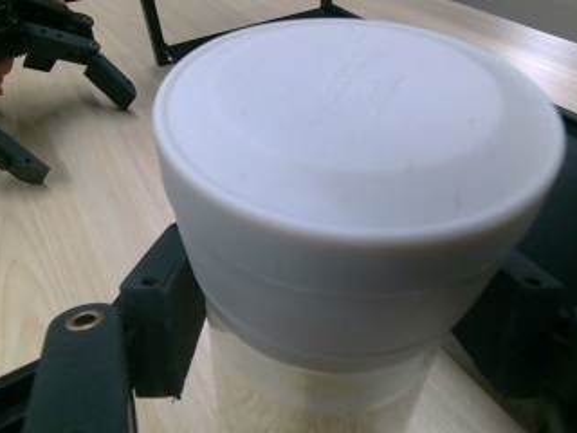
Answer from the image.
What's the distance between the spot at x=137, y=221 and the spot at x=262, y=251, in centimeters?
19.2

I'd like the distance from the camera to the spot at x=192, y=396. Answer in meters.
0.156

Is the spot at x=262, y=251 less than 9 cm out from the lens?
yes

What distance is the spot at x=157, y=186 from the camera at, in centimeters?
24.4

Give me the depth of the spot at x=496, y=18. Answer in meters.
0.430

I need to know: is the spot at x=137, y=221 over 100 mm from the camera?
yes

